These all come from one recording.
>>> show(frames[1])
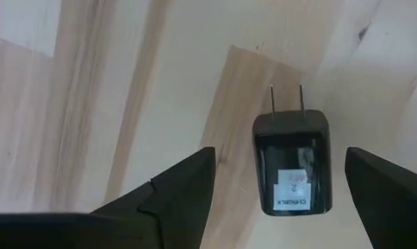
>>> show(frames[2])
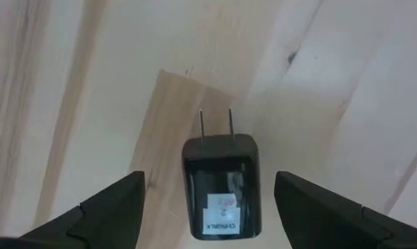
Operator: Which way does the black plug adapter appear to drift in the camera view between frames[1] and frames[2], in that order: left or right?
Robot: Left
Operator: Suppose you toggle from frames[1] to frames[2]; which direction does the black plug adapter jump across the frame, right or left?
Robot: Left
